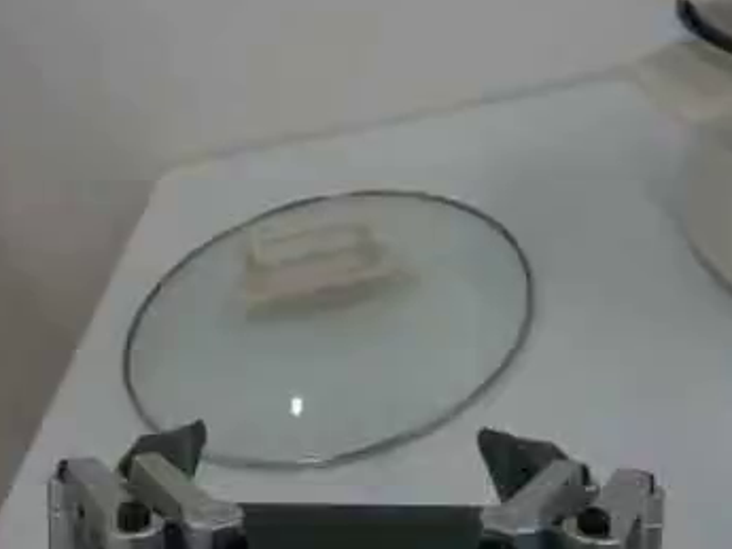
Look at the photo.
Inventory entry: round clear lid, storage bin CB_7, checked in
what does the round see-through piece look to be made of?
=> It looks like glass with a metal rim.
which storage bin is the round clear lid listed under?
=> It's listed under bin CB_7.
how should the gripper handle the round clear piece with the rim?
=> gently, by the rim
What's the depth of the cover at [329, 325] in this frame? Report lengths in millimeters.
=> 469 mm
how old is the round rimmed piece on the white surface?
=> can't tell from the photo
